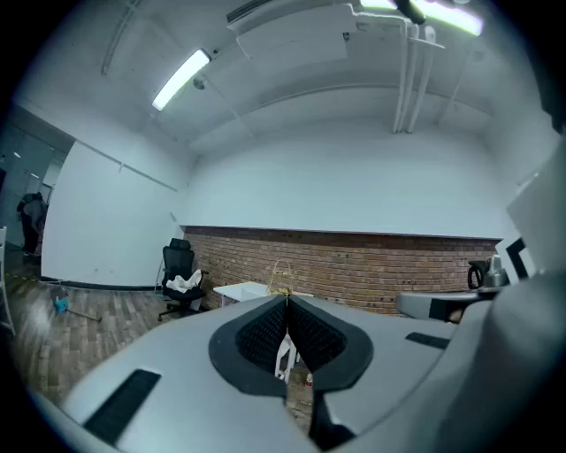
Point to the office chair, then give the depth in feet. (176, 257), 5.5 ft
